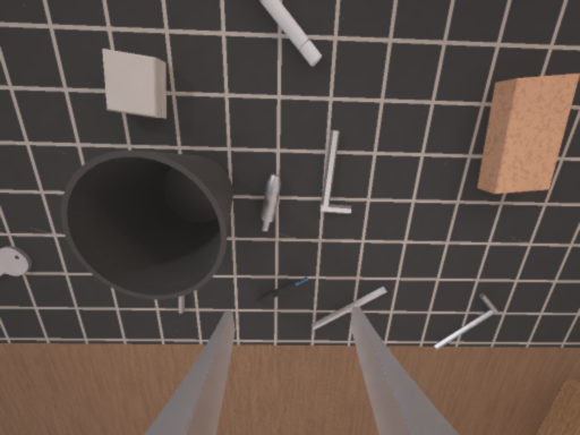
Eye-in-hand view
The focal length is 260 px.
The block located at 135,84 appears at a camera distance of 7.0 inches.
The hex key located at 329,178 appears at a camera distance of 8.4 inches.
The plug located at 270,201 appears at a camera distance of 8.4 inches.
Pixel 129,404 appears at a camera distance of 60.2 inches.
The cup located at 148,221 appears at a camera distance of 7.6 inches.
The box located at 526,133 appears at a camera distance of 7.5 inches.
